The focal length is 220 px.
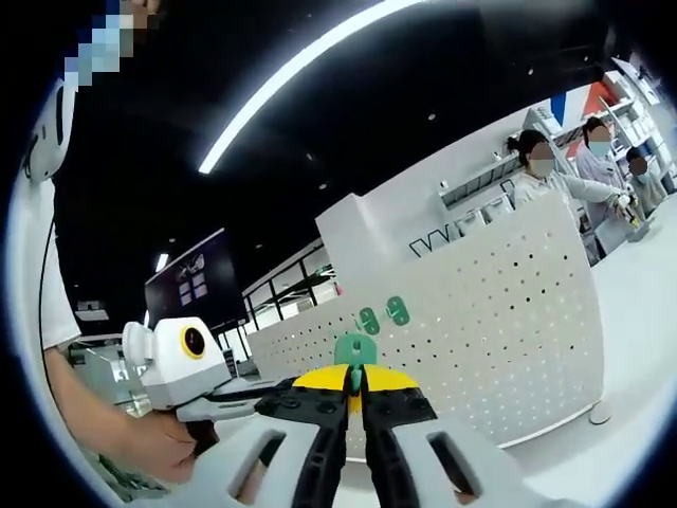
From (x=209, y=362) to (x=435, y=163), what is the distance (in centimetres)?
308.1

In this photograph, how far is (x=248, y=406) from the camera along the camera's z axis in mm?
103

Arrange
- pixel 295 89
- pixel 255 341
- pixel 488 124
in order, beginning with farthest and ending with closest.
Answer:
pixel 488 124
pixel 295 89
pixel 255 341

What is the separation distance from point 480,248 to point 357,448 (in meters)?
0.46

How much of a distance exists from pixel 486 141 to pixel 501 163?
2.309ft

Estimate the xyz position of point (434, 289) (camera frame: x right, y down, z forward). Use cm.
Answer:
(11.5, 4.1, 29.5)

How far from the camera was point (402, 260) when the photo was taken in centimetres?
290.2

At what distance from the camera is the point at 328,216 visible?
10.590ft

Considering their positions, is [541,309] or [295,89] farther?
[295,89]

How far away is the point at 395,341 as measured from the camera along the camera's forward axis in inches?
12.69

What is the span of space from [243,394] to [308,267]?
4.24 metres

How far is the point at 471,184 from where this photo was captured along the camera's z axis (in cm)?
211.0

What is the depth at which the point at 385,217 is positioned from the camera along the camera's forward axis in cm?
302.4

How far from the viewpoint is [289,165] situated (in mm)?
2348

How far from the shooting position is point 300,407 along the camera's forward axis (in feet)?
0.20

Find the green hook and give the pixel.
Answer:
(354, 349)

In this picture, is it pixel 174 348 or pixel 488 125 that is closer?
pixel 174 348

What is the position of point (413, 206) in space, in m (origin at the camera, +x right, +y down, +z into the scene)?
(0.809, -0.697, 2.815)
